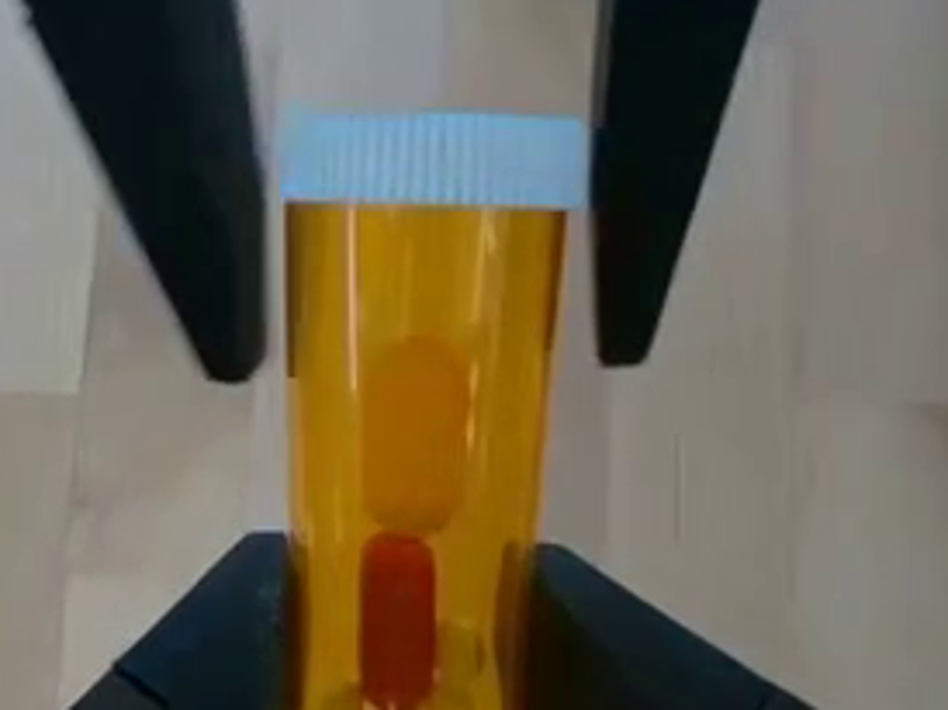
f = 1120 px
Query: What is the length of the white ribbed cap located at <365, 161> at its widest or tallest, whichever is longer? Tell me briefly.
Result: About 26 millimetres, I think.
